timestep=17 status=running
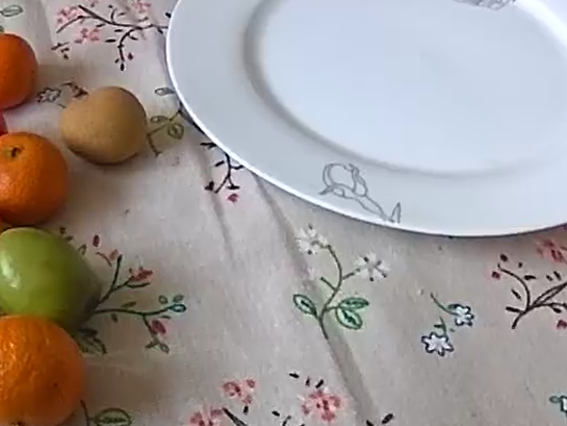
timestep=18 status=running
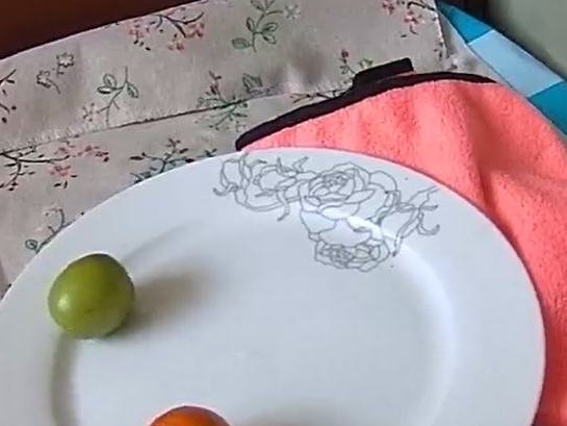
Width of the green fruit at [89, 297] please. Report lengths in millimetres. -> 33 millimetres
